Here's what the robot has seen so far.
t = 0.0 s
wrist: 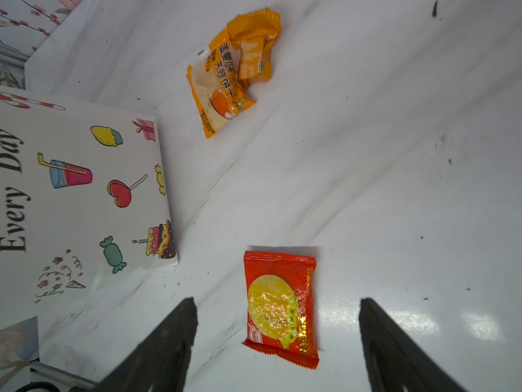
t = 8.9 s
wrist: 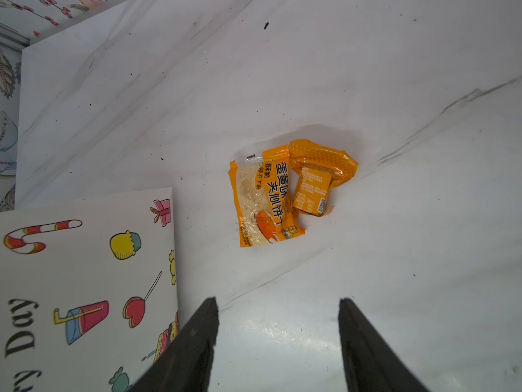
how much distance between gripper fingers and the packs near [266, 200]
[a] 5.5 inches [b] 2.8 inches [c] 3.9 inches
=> [a] 5.5 inches
